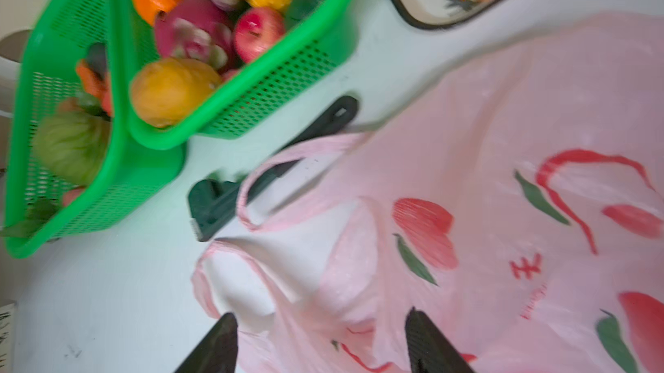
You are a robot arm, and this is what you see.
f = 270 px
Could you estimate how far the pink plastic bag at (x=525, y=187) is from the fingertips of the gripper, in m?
Around 0.121 metres, I'd say.
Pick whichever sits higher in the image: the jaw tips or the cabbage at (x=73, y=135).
In the image, the cabbage at (x=73, y=135) appears higher than the jaw tips.
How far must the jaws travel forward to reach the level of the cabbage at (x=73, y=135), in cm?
Close to 26.4 centimetres.
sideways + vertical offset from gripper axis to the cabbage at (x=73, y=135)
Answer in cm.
Move 30.8 centimetres to the left and 2.7 centimetres down.
